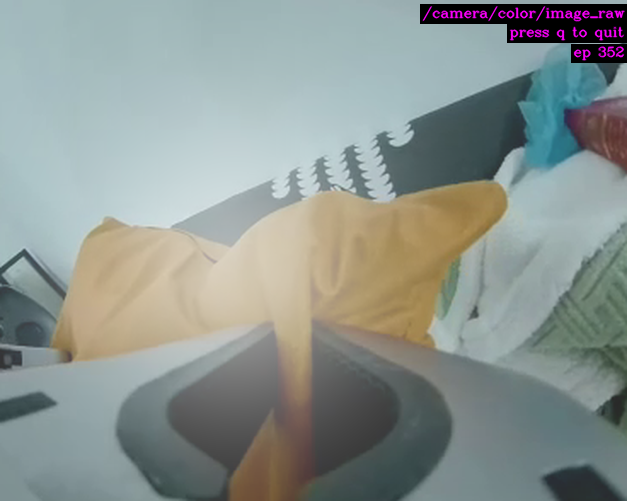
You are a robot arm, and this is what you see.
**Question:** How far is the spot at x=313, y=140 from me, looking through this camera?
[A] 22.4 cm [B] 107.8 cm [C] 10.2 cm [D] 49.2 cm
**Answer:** [D]

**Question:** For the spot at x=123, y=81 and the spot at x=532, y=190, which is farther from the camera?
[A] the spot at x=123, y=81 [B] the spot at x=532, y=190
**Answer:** [A]

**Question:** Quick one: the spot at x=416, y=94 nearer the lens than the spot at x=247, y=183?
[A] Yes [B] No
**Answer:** [A]

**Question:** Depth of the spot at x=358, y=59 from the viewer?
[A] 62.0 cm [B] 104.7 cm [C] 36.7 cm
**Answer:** [C]

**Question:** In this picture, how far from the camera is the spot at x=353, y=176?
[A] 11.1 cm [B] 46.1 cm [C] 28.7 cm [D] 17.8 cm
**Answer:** [B]

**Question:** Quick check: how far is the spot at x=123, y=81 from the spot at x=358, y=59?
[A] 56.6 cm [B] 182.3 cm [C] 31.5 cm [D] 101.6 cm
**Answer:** [A]

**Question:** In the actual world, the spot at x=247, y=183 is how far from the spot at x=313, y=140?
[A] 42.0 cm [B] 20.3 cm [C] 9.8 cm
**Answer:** [B]

